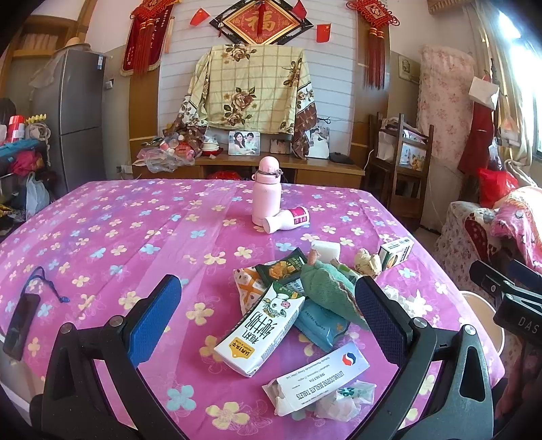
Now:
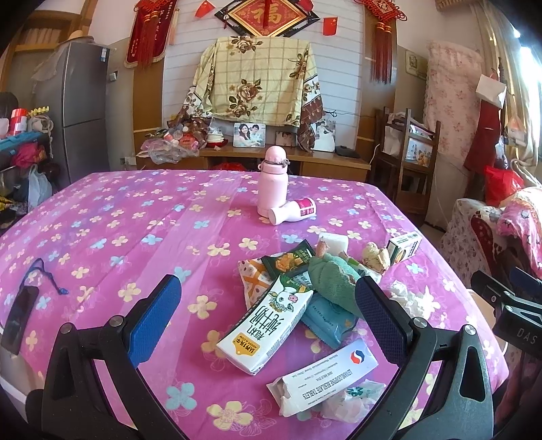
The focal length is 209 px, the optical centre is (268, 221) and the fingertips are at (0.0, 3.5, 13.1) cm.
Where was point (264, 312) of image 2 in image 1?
[258, 318]
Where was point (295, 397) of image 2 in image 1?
[289, 397]
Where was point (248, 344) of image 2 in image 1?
[244, 347]
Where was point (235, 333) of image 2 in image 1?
[231, 337]
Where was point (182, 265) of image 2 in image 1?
[179, 274]
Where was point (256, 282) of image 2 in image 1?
[250, 289]
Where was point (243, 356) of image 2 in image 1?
[239, 359]
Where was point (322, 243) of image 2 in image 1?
[313, 251]
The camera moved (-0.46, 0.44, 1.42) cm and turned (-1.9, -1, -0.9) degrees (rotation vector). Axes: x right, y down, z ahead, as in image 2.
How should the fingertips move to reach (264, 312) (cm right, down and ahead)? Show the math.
Match in image 1: (258, 318)
Lens distortion: small
Corrected for the turn = (258, 318) rotated by (1.9, 1, 0.9) degrees = (260, 309)
Parallax in x = 260 - 264 = -4 px, too small to triangulate
Depth by eye ≈ 21.4 cm
Right of the camera ≈ -0.5 cm
Down from the camera ≈ 10.0 cm
Offset = (right, down, depth) - fingertips = (-0.5, 10.0, 21.4) - (0.0, 3.5, 13.1) = (-0.5, 6.5, 8.3) cm
Between the fingers? no
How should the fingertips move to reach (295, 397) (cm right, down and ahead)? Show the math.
Match in image 1: (289, 397)
Lens distortion: too large to triangulate
Depth by eye ≈ 15.1 cm
Right of the camera ≈ 2.7 cm
Down from the camera ≈ 17.5 cm
Offset = (right, down, depth) - fingertips = (2.7, 17.5, 15.1) - (0.0, 3.5, 13.1) = (2.7, 14.0, 2.0) cm
Between the fingers? no
